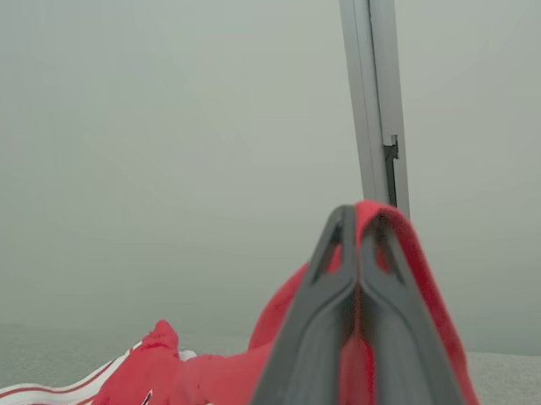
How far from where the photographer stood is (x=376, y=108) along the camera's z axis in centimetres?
56.0

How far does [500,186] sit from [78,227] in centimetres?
73.7

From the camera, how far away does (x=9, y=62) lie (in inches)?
31.19

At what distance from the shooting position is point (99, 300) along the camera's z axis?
93.1cm

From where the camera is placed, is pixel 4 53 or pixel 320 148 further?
pixel 4 53

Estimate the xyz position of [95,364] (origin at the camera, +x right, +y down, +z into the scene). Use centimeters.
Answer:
(-16.9, 15.9, 46.7)

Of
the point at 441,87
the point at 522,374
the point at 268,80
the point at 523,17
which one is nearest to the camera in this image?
the point at 522,374

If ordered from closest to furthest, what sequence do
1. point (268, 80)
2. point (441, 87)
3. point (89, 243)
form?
point (441, 87), point (268, 80), point (89, 243)

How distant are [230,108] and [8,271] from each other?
0.67 meters

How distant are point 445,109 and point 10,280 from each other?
37.78 inches

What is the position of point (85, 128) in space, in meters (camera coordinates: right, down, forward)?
(-0.296, -0.122, 0.776)

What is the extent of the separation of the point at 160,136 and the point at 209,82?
129mm

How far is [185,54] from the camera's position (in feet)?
2.12

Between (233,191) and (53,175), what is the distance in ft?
1.17

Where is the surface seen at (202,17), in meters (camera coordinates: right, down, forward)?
(-0.090, -0.254, 0.613)

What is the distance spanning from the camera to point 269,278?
0.73 meters

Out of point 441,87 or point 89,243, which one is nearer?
point 441,87

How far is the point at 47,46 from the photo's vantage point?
0.75 m

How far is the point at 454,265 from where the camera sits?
1.917ft

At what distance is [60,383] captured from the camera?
0.44 m

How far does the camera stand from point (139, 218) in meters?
0.80

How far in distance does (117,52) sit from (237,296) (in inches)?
16.93
